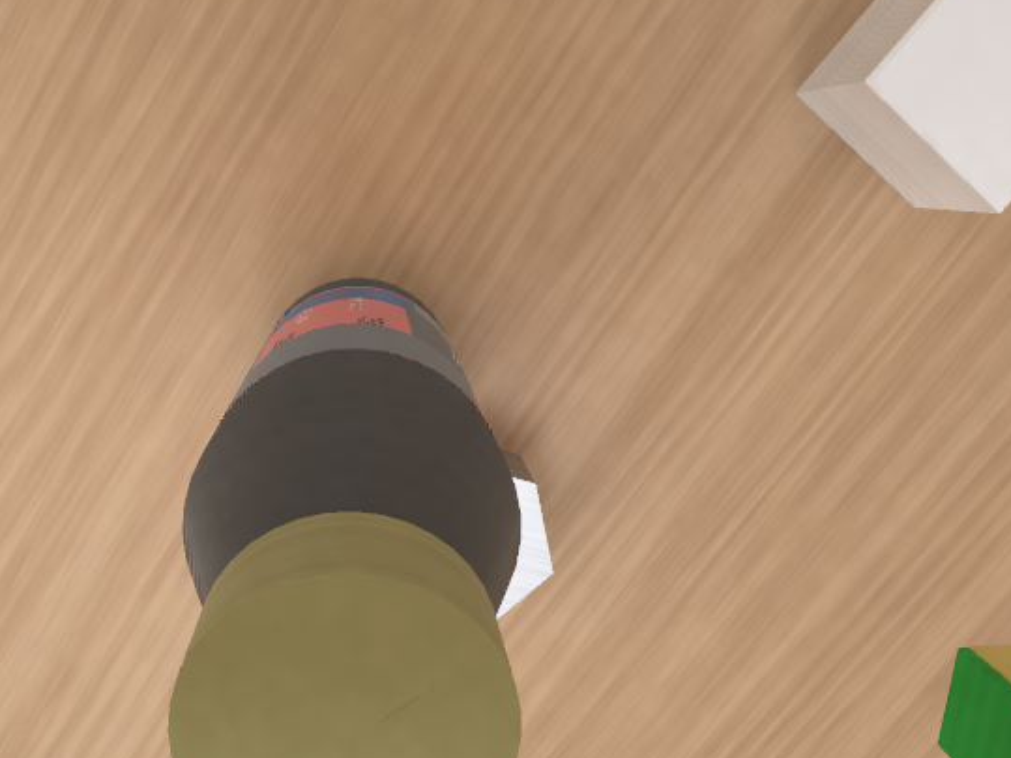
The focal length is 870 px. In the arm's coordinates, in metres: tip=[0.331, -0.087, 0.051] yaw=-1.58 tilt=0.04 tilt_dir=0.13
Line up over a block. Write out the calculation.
Block: at (957, 66)
Where the gripper would land: (376, 683)
Error right in the picture ≈ 0.110 m
Error up in the picture ≈ 0.066 m
Picture right, in the arm's axes = (cos(yaw), sin(yaw)) = (cos(-1.58), sin(-1.58)) = (-0.009, -1.000)
Picture up, in the arm's axes = (-sin(yaw), cos(yaw)) = (1.000, -0.009)
Move = error right × picture right + error up × picture up = 0.110 × (-0.009, -1.000) + 0.066 × (1.000, -0.009) = (0.065, -0.111) m
Goal = tip + move = (0.331, -0.087) + (0.065, -0.111) = (0.396, -0.198) m
Distance to move = √(0.065² + (-0.111)²) = 0.129 m
Lined up to begin with (within 0.02 m)? 0.129 ≥ 0.02, so no
